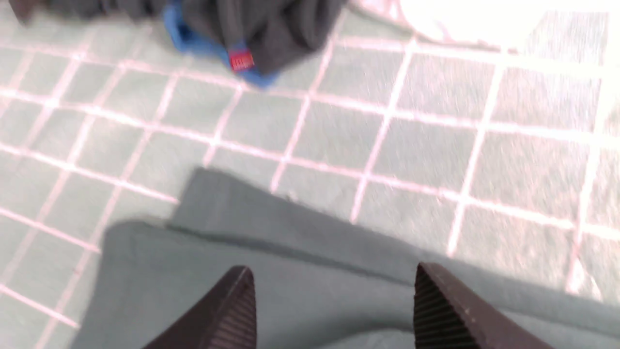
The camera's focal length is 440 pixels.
Looking through the camera, the point at (256,133) is about 10 inches away.
The straight-line distance between the point at (389,131) and the point at (117,257) is 6 inches.
Of the two, the point at (325,224) and the point at (531,284), the farther is the point at (325,224).
As the crow flies, the point at (325,224) to the point at (256,133) is 3 inches.
The point at (389,131) is at a depth of 9 inches.
